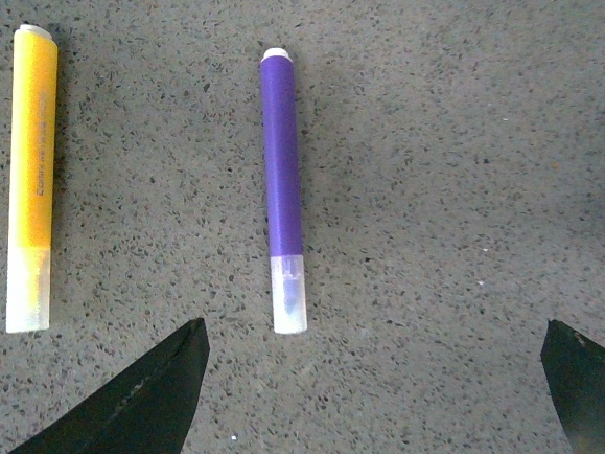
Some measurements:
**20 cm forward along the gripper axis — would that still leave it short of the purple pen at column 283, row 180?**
No

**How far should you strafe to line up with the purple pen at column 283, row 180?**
Left 1.3 in

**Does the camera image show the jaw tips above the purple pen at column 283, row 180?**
No

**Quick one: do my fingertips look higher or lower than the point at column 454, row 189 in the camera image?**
Lower

